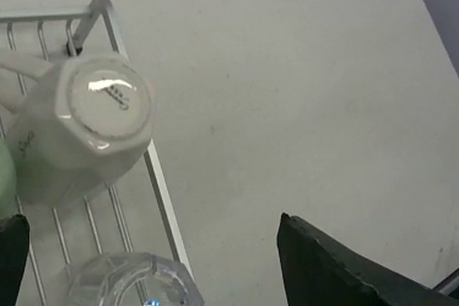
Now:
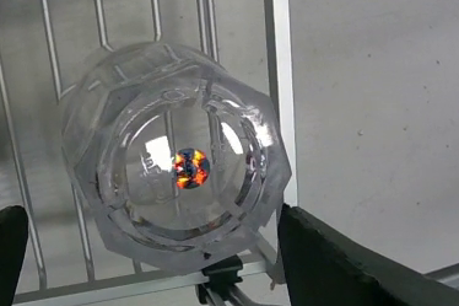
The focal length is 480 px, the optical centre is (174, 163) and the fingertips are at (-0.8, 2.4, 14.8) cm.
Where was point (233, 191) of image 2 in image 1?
out of view
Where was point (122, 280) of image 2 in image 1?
out of view
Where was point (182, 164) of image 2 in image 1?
out of view
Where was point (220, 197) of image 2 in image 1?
out of view
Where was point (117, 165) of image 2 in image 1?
out of view
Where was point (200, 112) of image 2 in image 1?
[152, 280]
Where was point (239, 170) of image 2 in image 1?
out of view
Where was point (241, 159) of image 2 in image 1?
[176, 303]
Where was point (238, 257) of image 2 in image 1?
out of view
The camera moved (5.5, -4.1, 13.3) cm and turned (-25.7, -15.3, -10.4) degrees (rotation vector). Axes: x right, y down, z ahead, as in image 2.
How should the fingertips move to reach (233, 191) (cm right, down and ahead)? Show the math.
In image 1: out of view, so can't triangulate
Depth by eye ~ 15.2 cm
Right of the camera = (x - centre x) * depth / focal length = (233 - 174) * 15.2 / 480 = 1.9 cm
Down from the camera = (y - centre y) * depth / focal length = (191 - 163) * 15.2 / 480 = 0.9 cm
From the fingertips = (right, down, depth) - fingertips = (1.9, 0.9, 15.2) - (-0.8, 2.4, 14.8) = (2.7, -1.5, 0.4) cm
Between the fingers? maybe
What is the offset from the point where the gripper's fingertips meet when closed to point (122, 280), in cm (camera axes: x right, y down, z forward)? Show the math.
In image 1: out of view, so can't triangulate
Depth by eye ~ 23.0 cm
Right of the camera = (x - centre x) * depth / focal length = (122 - 174) * 23.0 / 480 = -2.5 cm
Down from the camera = (y - centre y) * depth / focal length = (280 - 163) * 23.0 / 480 = 5.6 cm
From the fingertips = (right, down, depth) - fingertips = (-2.5, 5.6, 23.0) - (-0.8, 2.4, 14.8) = (-1.7, 3.2, 8.2) cm
Between the fingers? no
